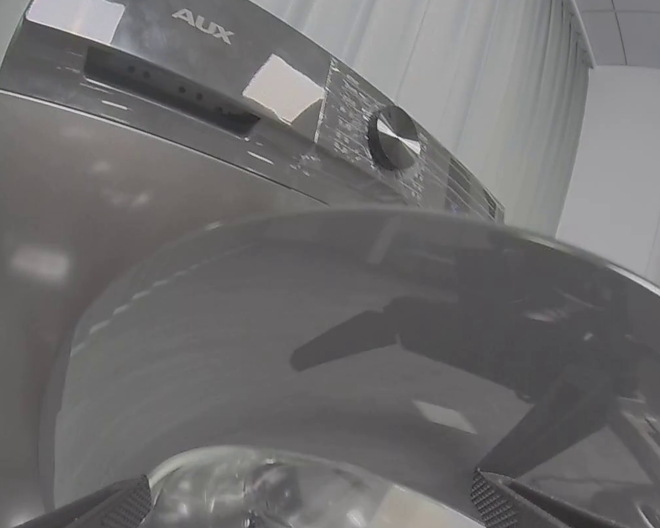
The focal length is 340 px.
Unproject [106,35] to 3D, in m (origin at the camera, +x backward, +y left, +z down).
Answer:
(-0.157, 0.125, -0.138)

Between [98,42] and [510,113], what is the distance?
1.76 metres

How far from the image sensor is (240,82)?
0.709 ft

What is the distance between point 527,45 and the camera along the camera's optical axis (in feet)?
4.83

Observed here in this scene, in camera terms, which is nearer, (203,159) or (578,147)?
(203,159)

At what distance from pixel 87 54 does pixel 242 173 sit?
0.13m

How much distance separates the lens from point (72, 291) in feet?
0.61

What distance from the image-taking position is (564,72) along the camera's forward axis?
1812 mm

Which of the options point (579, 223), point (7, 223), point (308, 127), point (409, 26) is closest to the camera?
point (7, 223)

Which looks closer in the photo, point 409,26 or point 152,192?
point 152,192

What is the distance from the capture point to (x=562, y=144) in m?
1.99

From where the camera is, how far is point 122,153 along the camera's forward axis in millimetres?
188

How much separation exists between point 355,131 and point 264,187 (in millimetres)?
96

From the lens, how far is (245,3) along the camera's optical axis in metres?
0.21

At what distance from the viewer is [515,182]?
1.69 m

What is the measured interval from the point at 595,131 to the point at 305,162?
2.80 meters

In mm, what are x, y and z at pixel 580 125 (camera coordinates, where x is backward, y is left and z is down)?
(-2153, -1837, -1058)

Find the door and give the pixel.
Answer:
(411, 332)
